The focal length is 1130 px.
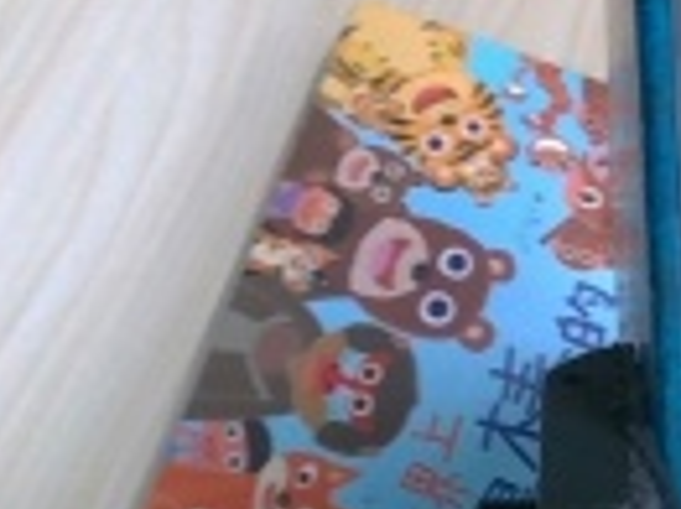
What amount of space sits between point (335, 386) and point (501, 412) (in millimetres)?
54

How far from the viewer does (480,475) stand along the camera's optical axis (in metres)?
0.357

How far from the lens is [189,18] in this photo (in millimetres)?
467

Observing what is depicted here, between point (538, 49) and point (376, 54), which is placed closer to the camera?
point (376, 54)

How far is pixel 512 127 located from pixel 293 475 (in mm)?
148

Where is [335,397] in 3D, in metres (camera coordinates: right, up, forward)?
(-0.001, -0.046, 0.367)

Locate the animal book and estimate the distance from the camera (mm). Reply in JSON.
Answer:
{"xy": [345, 423], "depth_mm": 364}

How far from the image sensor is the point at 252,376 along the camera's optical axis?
1.217ft

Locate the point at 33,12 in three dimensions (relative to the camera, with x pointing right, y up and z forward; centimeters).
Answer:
(-11.1, 9.0, 46.8)

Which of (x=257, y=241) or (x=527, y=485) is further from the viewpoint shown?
(x=257, y=241)

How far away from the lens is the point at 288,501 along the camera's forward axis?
0.354 m

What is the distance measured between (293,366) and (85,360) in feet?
0.269

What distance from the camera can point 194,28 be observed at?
0.465 m

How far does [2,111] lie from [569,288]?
0.716 ft

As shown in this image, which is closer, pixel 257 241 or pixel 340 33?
pixel 257 241

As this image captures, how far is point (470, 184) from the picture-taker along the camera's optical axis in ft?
1.311

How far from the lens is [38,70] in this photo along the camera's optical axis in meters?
0.458

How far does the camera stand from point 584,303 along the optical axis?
1.251 feet
